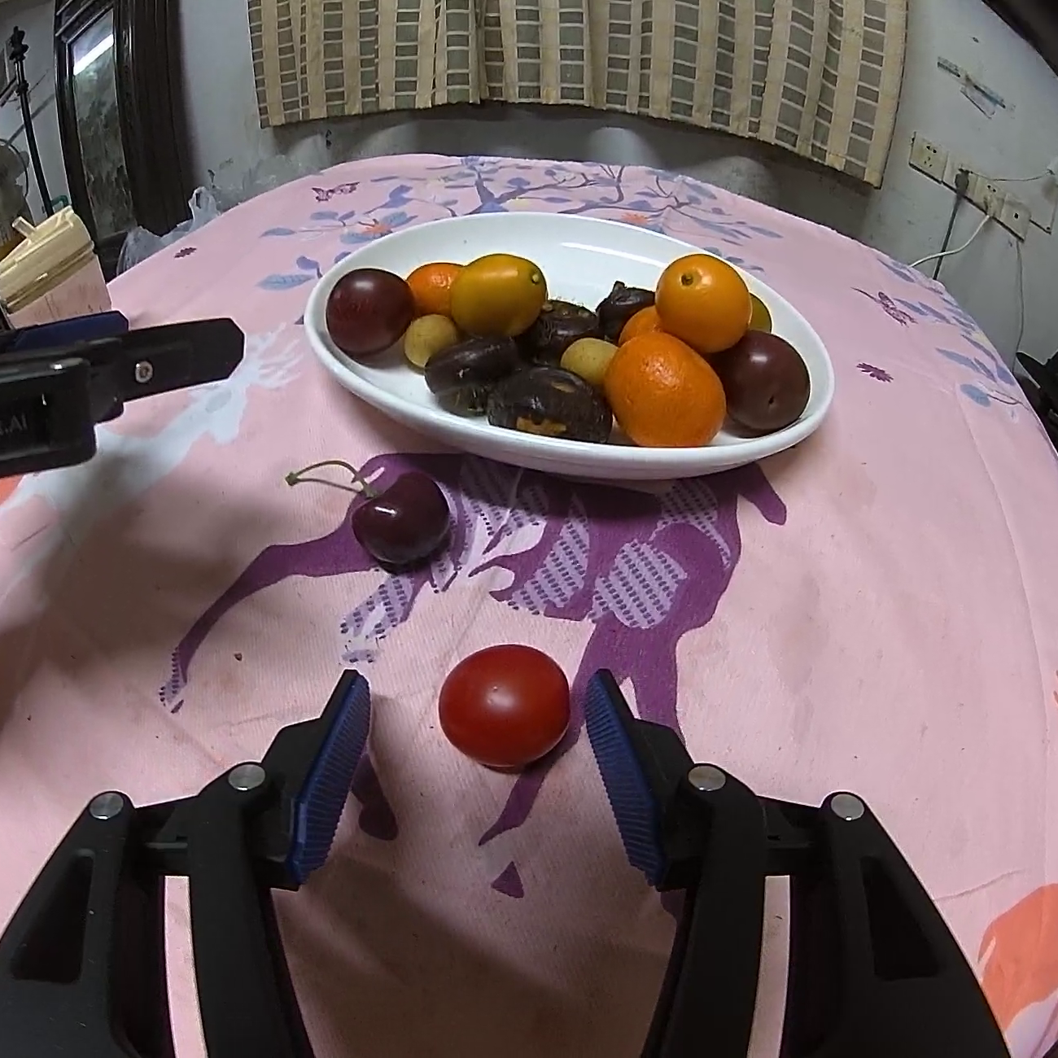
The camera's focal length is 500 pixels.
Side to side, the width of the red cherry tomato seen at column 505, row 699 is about 30 millimetres.
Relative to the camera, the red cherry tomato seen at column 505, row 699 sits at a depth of 108 millimetres.
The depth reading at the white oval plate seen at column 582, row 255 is 280 millimetres.
